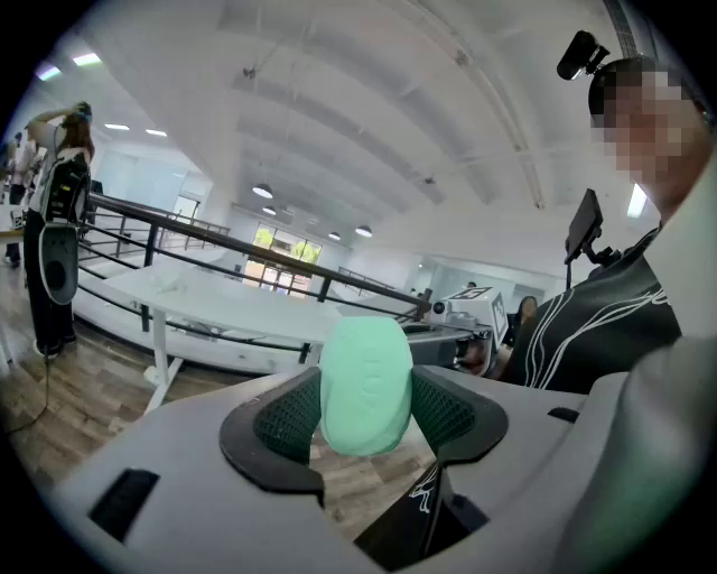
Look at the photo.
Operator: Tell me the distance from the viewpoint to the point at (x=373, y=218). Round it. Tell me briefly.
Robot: The depth is 656 cm.
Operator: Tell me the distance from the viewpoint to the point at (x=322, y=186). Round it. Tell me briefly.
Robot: The depth is 519 cm.
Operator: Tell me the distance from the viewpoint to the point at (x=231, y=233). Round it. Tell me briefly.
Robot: The depth is 614 cm.
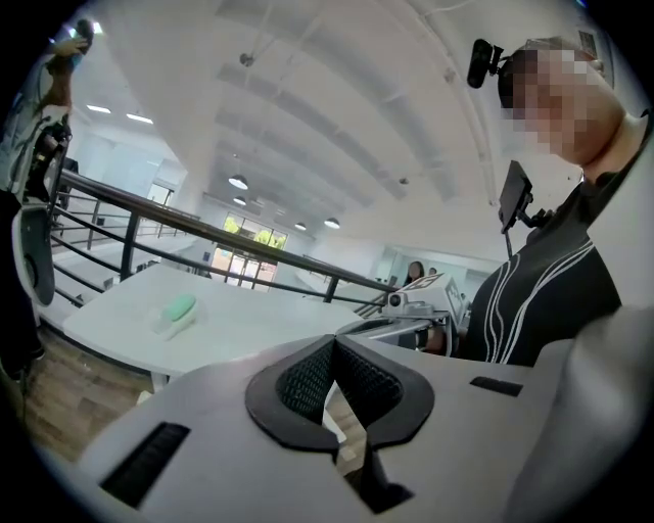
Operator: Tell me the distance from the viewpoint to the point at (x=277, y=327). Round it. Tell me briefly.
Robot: The depth is 55 cm.
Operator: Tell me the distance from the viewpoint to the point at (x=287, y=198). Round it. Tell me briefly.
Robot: The depth is 634 cm.
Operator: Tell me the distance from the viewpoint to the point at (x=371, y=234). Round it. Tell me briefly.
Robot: The depth is 542 cm.
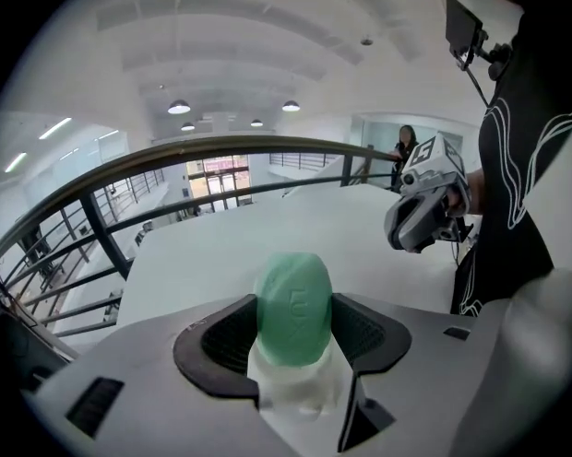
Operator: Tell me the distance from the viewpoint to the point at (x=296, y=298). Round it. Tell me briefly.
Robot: The depth is 8 cm.
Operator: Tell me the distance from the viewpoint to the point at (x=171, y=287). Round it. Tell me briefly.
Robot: The depth is 20 cm.
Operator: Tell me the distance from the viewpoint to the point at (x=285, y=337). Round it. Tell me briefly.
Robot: The depth is 8 cm.
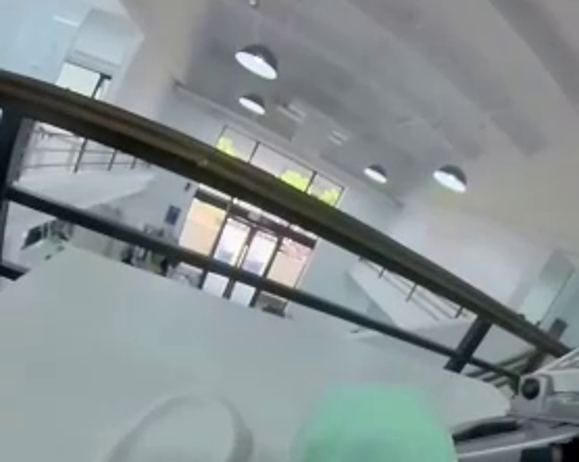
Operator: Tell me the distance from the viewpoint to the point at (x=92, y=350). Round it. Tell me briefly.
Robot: The depth is 34 cm.
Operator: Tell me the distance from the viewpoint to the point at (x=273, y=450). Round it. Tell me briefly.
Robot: The depth is 29 cm.
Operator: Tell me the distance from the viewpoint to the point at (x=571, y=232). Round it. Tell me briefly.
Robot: The depth is 348 cm.
